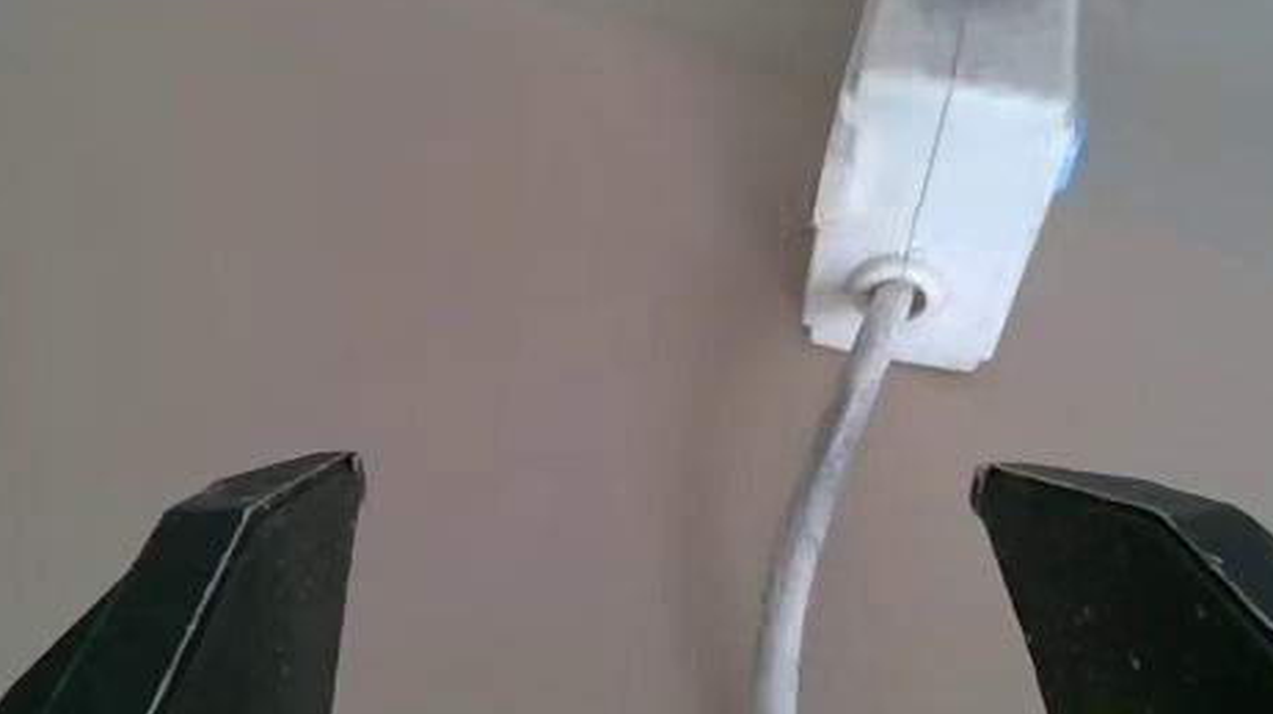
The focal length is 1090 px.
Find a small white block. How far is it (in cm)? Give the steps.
Location: (954, 114)
Edges: (862, 14), (1073, 67)
Size in pixels = √((1073 - 862)² + (67 - 14)²) = 218 px
Real size ≈ 3.4 cm
Depth = focal length × real size / size in pixels = 1090 × 3.4 / 218 = 17.0 cm
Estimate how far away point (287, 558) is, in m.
0.082
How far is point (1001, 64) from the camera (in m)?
0.167
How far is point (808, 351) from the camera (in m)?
0.224
